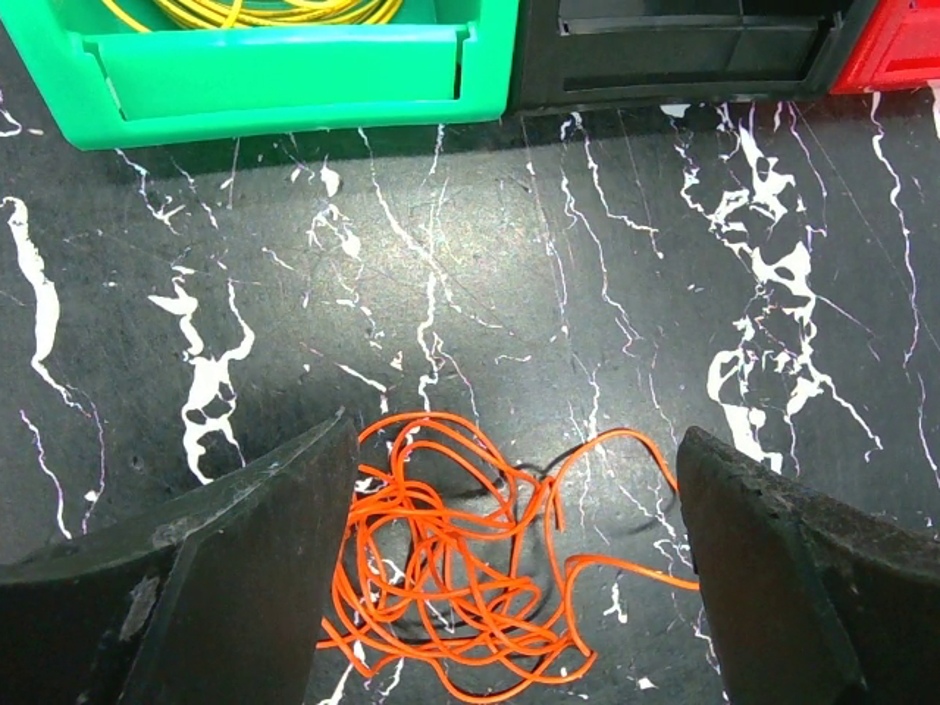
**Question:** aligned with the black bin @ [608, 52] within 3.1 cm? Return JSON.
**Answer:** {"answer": false}

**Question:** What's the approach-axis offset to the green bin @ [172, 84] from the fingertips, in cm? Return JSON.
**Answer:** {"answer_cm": 7.5}

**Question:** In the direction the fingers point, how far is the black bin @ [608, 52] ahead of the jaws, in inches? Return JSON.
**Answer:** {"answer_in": 4.4}

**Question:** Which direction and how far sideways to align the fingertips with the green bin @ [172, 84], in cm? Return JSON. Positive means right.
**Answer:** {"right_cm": -8.7}

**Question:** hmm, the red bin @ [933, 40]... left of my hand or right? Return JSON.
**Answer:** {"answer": "right"}

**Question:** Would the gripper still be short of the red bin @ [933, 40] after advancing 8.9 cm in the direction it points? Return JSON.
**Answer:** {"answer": true}

